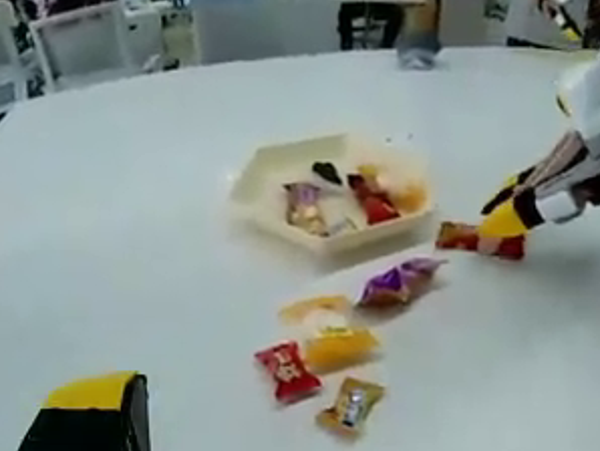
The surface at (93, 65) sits 1.641 meters from the camera.
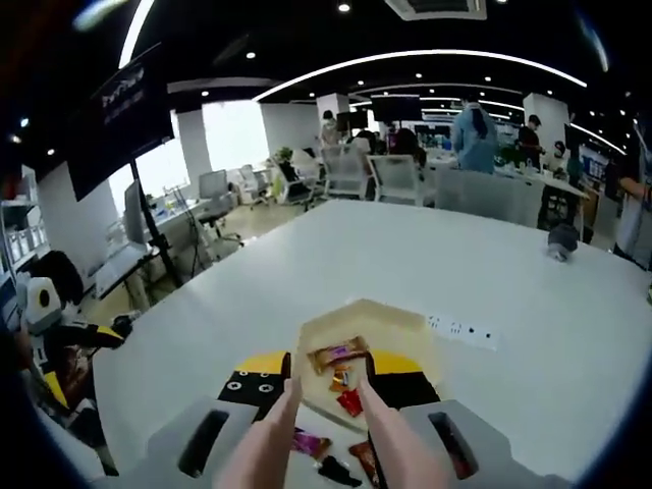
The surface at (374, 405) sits 0.060 meters from the camera.
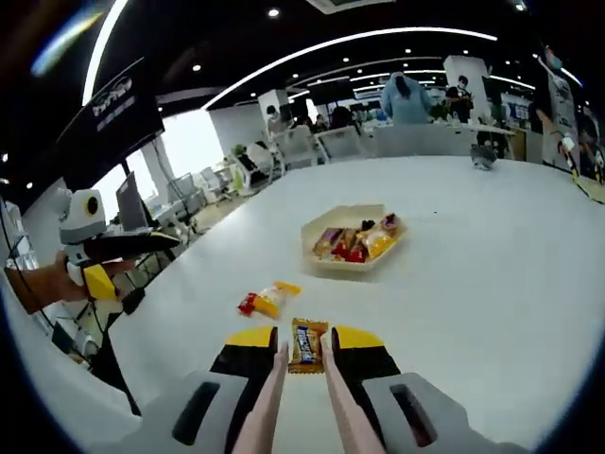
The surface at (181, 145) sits 4.063 meters from the camera.
